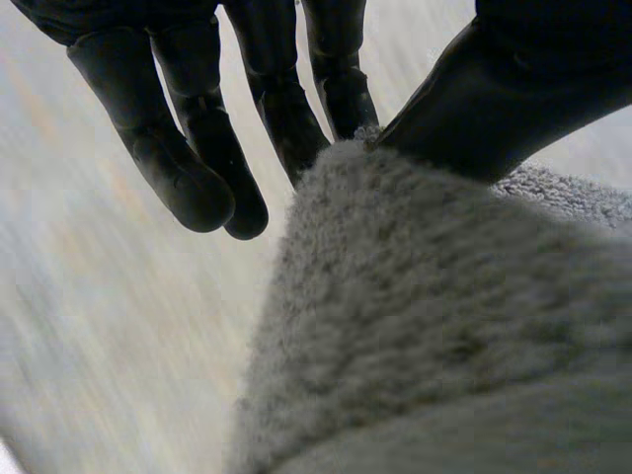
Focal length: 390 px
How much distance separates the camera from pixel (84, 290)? 50.2 cm
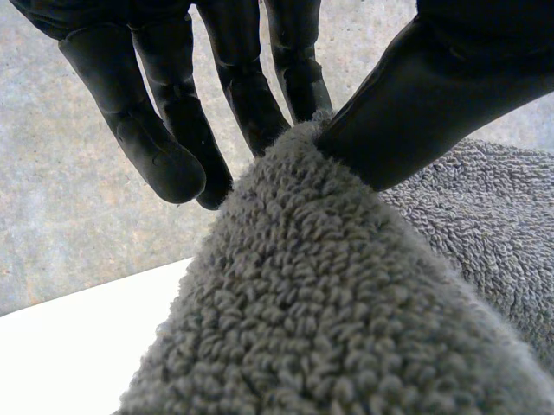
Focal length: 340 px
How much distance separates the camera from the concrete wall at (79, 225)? 56.9 cm
